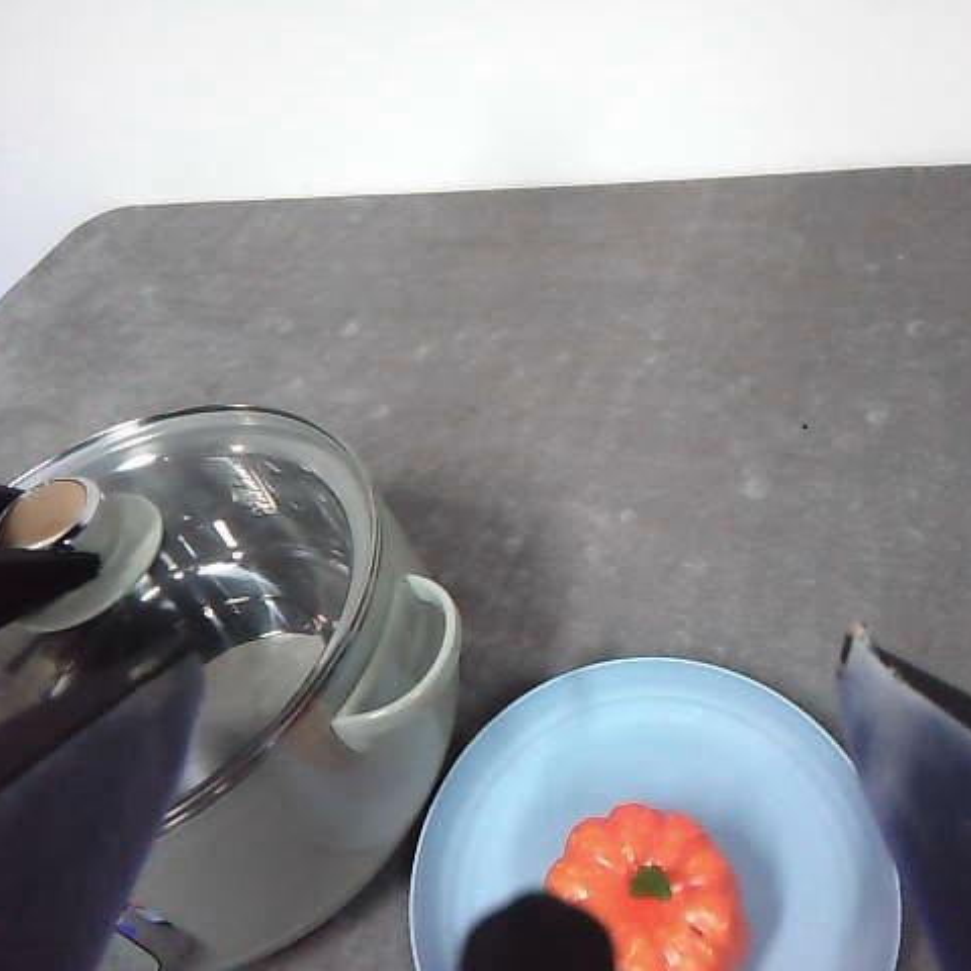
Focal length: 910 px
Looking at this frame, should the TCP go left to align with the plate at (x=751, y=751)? nope
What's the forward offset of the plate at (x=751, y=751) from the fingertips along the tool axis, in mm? 228
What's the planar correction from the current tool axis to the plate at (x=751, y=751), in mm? right 104, then down 192
